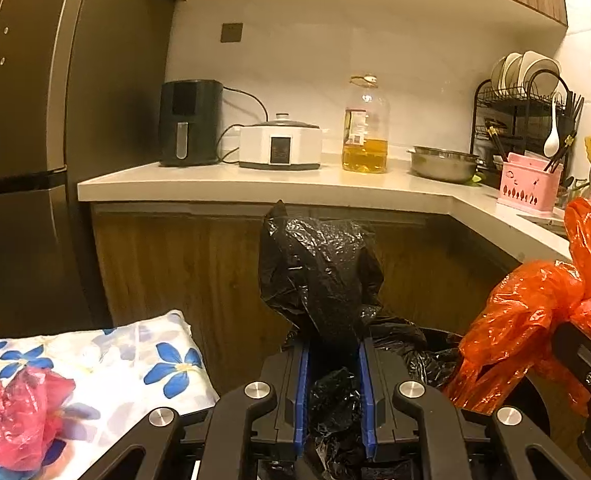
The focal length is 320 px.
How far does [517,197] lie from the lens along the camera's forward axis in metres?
0.633

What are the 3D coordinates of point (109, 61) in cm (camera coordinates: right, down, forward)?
(-58.1, -54.0, 73.5)

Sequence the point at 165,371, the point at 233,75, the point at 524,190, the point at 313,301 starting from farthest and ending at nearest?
the point at 233,75, the point at 524,190, the point at 165,371, the point at 313,301

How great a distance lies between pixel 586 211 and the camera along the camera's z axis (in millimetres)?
120

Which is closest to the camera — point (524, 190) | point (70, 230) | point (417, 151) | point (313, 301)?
point (313, 301)

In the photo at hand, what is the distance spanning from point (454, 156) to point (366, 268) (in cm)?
104.5

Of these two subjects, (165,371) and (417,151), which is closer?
(165,371)

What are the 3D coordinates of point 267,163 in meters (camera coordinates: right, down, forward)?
(-0.084, -0.225, 0.919)

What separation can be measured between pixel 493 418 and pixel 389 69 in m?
1.316

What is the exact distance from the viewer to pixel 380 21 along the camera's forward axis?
103.7 centimetres

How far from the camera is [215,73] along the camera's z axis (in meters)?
1.132

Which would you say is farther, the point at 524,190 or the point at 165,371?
the point at 524,190

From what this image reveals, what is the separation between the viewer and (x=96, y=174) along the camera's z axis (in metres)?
0.797

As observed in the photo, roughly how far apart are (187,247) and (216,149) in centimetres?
43.9

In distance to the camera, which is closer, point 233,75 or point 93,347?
point 93,347

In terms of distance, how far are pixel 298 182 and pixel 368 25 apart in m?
0.849

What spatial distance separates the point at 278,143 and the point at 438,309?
2.131ft

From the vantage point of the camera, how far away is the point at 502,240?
462 mm

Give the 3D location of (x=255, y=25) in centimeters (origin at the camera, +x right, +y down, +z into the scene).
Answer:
(-18.9, -86.2, 107.0)

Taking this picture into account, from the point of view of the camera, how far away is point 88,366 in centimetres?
32.8

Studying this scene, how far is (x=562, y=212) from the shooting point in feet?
2.290

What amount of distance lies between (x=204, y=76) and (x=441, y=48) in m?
0.984

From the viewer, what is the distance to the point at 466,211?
1.973 ft
